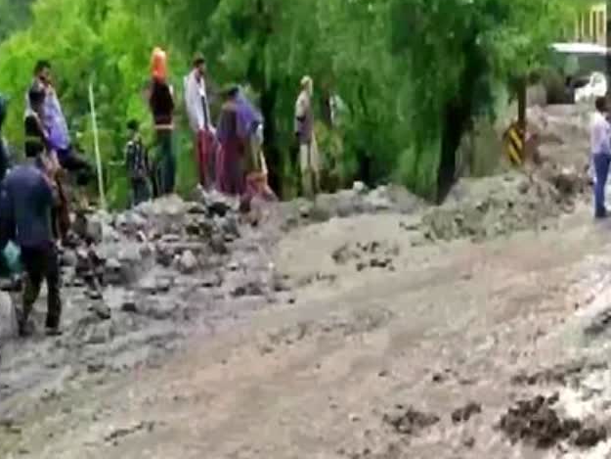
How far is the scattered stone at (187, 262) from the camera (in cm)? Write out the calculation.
Edge pixels: (187, 249), (187, 272)
True size ~ 23.2 cm
Size in the image = 272 - 249 = 23 px
Focal length ~ 1670 px
Distance from the camera = focal length * true size / size in the image = 1670 * 23.2 / 23 = 1684.5 cm
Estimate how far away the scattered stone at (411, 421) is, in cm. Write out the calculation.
Edge pixels: (383, 417), (439, 418)
True size ~ 35.4 cm
Size in the image = sqrt((439 - 383)**2 + (418 - 417)**2) = 56 px
Distance from the camera = focal length * true size / size in the image = 1670 * 35.4 / 56 = 1055.7 cm
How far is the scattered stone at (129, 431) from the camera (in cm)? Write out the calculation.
Edge pixels: (104, 437), (155, 423)
True size ~ 35.2 cm
Size in the image = sqrt((155 - 104)**2 + (437 - 423)**2) = 53 px
Distance from the camera = focal length * true size / size in the image = 1670 * 35.2 / 53 = 1109.1 cm
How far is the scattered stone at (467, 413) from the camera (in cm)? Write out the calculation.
Edge pixels: (451, 419), (481, 404)
True size ~ 20.6 cm
Size in the image = sqrt((481 - 451)**2 + (419 - 404)**2) = 34 px
Distance from the camera = focal length * true size / size in the image = 1670 * 20.6 / 34 = 1011.8 cm
